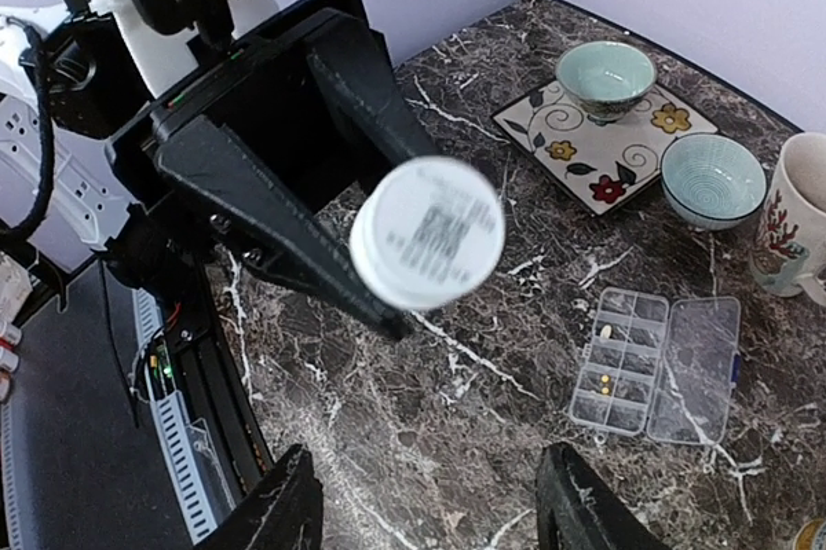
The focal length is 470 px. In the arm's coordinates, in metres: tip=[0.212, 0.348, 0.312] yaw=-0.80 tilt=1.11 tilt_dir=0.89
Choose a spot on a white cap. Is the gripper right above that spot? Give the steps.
White cap: at (426, 234)
Going straight down, the gripper lands at: (520, 514)
Offset right in the picture ≈ 0.009 m (measured in the arm's xy plane; from this camera angle, the point appears left of the landing spot)
Offset up in the picture ≈ 0.033 m
Picture right, in the arm's axes = (cos(yaw), sin(yaw)) = (cos(-0.80), sin(-0.80)) = (0.697, -0.717)
Picture up, in the arm's axes = (-sin(yaw), cos(yaw)) = (0.717, 0.697)
Move = offset right × picture right + offset up × picture up = 0.009 × (0.697, -0.717) + 0.033 × (0.717, 0.697) = (0.030, 0.017) m
Target = tip + move = (0.212, 0.348) + (0.030, 0.017) = (0.242, 0.365) m
Length of the move = √(0.030² + 0.017²) = 0.034 m
Lined up (within 0.02 m)? 0.034 ≥ 0.02, so no
